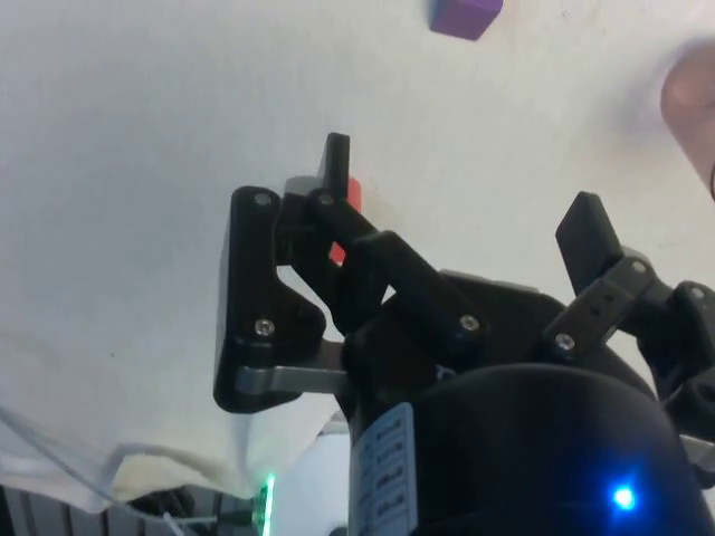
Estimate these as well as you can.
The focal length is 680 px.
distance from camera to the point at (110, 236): 19.5 in
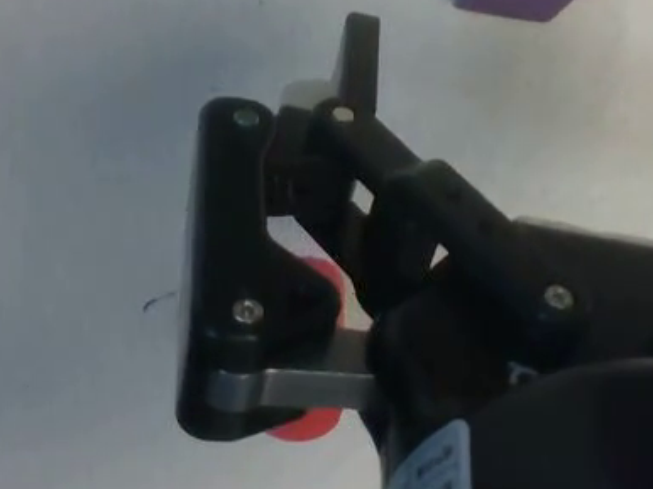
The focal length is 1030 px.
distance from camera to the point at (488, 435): 4.7 in
